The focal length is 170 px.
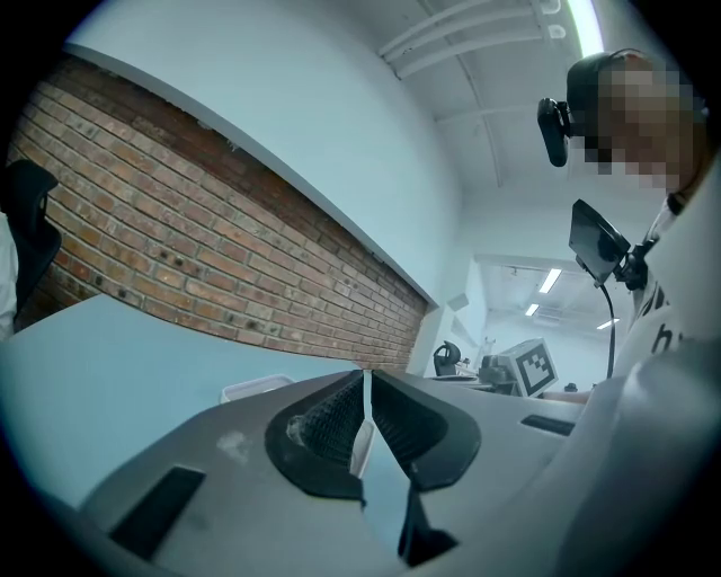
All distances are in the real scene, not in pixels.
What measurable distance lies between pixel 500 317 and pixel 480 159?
4.038 metres

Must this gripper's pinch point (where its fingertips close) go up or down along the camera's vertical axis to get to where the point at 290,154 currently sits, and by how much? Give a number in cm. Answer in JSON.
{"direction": "up", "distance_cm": 52.8}

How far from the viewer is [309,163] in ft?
1.807

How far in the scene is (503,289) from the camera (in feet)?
10.917

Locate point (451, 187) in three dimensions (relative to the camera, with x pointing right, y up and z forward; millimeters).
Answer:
(960, 1088, 1588)

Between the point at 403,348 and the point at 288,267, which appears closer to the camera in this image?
the point at 288,267

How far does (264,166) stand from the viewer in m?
0.546

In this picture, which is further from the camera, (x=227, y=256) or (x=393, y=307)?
(x=393, y=307)

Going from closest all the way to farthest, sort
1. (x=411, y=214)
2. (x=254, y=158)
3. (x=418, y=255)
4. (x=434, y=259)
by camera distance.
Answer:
(x=254, y=158)
(x=411, y=214)
(x=418, y=255)
(x=434, y=259)

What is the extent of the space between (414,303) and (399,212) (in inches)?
33.94

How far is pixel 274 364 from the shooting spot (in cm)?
55.9

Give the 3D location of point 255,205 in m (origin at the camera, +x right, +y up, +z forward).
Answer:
(-0.423, 0.318, 0.563)

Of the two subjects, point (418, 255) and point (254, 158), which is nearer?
point (254, 158)

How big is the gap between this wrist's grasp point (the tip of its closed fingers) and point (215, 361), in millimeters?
542

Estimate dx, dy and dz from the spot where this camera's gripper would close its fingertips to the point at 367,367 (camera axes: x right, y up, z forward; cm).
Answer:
(2.4, -54.5, 107.2)

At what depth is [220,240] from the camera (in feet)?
1.630

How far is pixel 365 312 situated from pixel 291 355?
527mm

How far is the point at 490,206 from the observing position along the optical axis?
169.0 cm

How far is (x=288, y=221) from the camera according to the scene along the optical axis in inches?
26.43

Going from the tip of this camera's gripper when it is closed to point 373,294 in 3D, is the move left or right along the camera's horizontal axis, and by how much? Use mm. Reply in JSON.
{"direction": "right", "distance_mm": 58}

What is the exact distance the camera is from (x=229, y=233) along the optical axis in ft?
1.693

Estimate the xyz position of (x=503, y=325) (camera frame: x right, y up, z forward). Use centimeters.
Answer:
(370.4, -101.9, 372.2)

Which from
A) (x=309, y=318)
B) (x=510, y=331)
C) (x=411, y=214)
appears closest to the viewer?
(x=309, y=318)

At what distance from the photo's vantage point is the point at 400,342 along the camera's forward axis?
4.806 ft

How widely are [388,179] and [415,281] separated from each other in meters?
0.710

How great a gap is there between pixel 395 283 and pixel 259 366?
1.039 meters

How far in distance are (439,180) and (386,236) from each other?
1024mm
